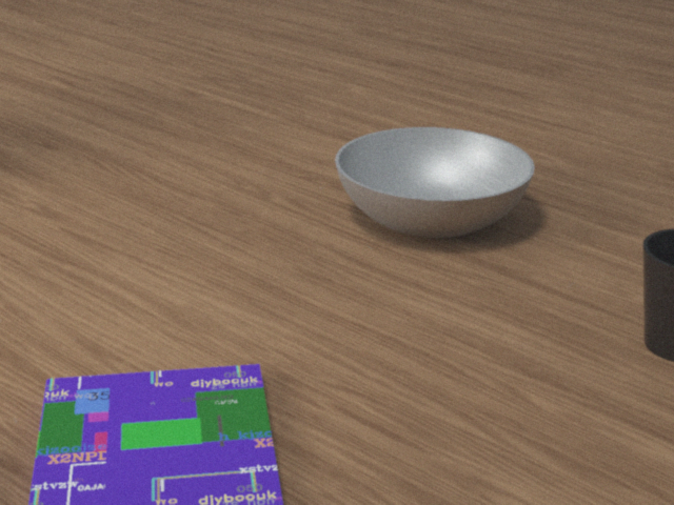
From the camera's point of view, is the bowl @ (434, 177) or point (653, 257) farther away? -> The bowl @ (434, 177).
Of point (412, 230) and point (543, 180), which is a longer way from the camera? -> I'd go with point (543, 180).
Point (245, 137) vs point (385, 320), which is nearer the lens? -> It's point (385, 320).
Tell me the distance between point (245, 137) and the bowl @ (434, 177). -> approx 24.2 centimetres
